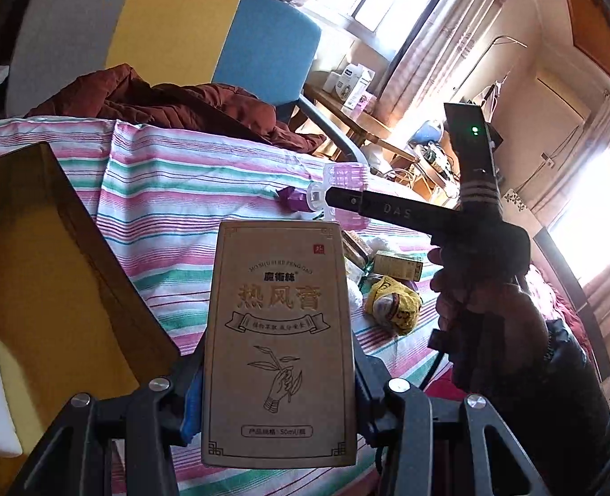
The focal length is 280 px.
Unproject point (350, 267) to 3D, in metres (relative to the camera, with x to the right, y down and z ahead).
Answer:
(0.058, 0.024, 0.349)

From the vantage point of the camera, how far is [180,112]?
46.4 cm

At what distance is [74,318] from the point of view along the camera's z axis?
0.15 metres

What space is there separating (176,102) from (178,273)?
1.413ft

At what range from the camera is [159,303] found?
0.664 ft

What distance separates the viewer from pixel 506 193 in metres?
2.34

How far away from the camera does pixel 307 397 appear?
0.08m

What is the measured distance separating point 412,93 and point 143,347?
1.72m

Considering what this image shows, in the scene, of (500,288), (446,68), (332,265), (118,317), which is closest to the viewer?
(332,265)

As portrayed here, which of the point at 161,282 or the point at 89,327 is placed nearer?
the point at 89,327

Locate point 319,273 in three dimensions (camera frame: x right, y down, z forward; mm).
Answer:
(6, 10, 105)

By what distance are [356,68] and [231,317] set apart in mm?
1451

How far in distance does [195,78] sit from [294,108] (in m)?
0.43

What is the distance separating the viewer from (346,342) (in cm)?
9.3

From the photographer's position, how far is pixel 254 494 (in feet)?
0.45

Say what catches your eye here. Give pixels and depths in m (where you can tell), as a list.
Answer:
- roller (347, 178): 0.243 m
- brown cardboard box (280, 340): 0.091 m
- gold-lined open box (15, 268)

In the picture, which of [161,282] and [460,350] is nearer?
[460,350]

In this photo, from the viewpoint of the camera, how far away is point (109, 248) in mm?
149
